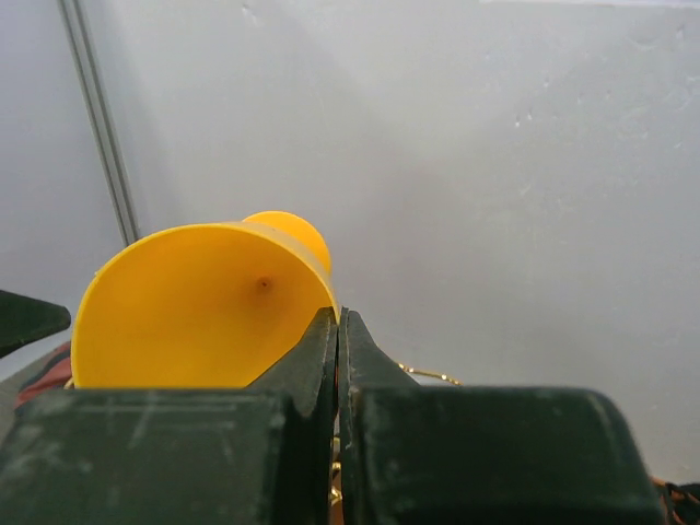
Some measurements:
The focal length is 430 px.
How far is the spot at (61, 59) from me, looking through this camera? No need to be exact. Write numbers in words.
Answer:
seventy-five centimetres
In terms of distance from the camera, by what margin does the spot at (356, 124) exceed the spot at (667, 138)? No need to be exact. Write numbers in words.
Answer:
sixteen centimetres
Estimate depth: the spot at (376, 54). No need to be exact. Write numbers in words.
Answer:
fifty-four centimetres
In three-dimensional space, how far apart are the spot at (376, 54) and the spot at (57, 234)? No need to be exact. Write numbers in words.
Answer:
sixty-nine centimetres
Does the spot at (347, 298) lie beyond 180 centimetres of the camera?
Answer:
no
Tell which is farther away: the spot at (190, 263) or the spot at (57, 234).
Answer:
the spot at (57, 234)
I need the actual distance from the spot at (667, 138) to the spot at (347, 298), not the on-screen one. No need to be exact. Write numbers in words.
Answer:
forty-nine centimetres
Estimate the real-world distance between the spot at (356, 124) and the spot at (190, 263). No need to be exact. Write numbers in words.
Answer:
forty-nine centimetres
